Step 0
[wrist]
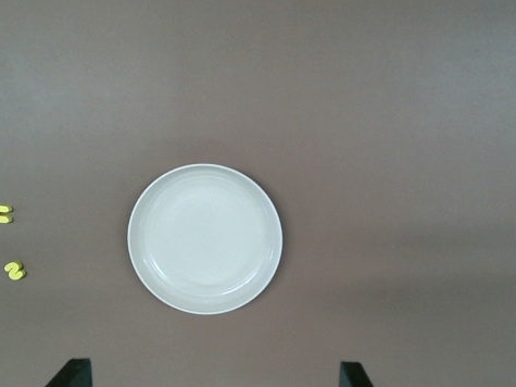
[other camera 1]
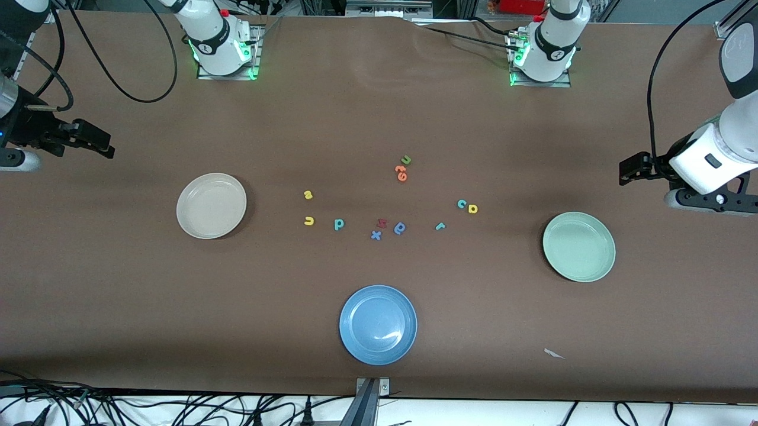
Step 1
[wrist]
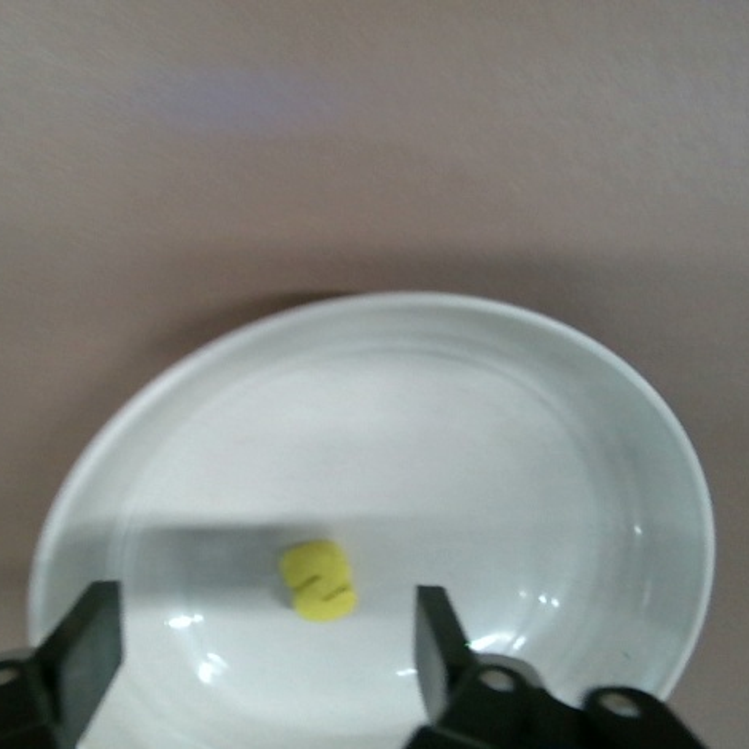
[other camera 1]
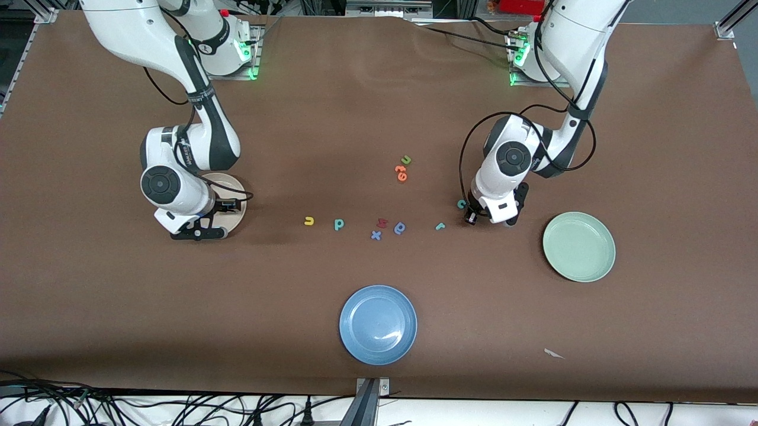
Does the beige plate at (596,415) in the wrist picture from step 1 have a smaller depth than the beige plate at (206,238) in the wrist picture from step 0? Yes.
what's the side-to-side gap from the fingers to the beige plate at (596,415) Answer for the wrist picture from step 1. 92 mm to the right.
